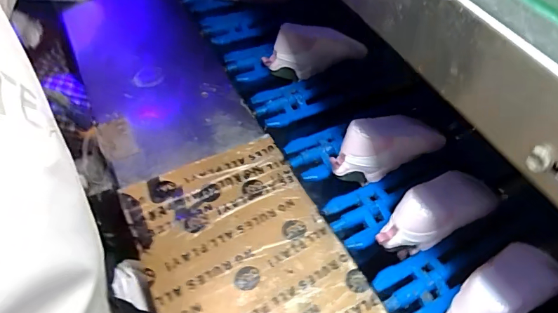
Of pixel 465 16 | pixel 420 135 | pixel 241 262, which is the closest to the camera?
pixel 465 16

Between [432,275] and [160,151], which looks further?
[160,151]

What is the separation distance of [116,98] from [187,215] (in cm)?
29.0

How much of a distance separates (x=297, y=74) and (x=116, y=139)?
0.348 m

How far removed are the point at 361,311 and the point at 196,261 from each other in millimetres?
226

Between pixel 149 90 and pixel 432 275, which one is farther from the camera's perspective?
pixel 149 90

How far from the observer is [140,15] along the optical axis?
95.1 centimetres

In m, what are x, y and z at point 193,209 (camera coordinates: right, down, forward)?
(-0.121, 0.077, 0.602)

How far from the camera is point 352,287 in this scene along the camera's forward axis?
51.5cm

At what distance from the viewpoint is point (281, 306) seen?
0.505 meters

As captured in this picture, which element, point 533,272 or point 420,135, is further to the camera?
point 420,135

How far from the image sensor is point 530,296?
1.501ft

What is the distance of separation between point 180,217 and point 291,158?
0.202 metres

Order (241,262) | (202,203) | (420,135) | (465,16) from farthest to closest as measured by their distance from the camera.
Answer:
(420,135), (202,203), (241,262), (465,16)

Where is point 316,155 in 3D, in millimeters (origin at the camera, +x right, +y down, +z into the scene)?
(67, -2, 694)

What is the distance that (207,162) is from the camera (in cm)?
65.3

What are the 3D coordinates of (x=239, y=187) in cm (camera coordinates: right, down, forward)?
(-5.8, 4.7, 62.0)

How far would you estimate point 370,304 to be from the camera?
501mm

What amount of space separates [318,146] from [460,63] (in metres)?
0.431

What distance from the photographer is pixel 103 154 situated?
658 millimetres

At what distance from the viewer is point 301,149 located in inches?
27.39

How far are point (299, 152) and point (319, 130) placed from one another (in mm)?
59

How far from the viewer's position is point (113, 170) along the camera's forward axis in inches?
25.25
